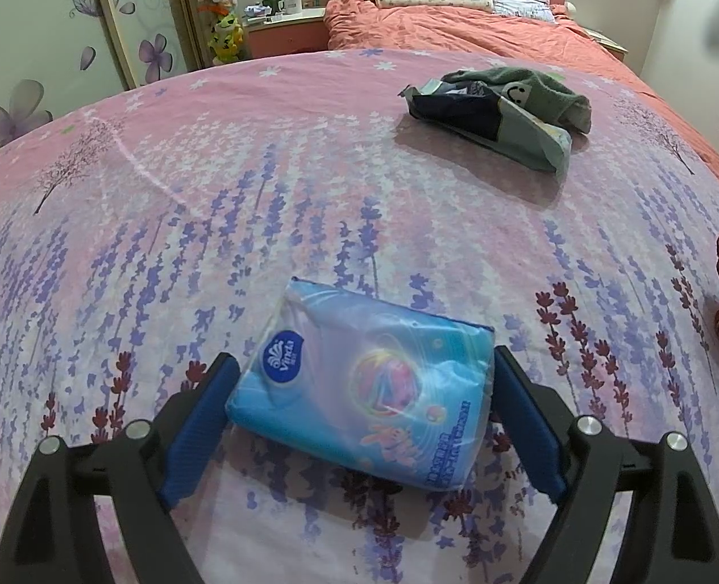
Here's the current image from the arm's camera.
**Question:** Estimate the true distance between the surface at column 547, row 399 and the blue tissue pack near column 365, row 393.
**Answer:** 50 millimeters

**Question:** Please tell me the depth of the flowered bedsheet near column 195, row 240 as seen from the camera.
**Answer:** 161 millimeters

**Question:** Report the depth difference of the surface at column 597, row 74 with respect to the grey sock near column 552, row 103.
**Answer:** 781 millimeters

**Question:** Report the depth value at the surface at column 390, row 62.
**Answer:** 281 millimeters

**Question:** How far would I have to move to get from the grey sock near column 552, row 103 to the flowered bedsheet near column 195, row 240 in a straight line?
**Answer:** 240 millimeters

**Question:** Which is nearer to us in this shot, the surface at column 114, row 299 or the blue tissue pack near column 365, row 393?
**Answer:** The blue tissue pack near column 365, row 393

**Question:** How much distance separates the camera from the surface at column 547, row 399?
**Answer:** 79 millimeters

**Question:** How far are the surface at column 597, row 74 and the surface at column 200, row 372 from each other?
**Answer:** 1613 millimeters

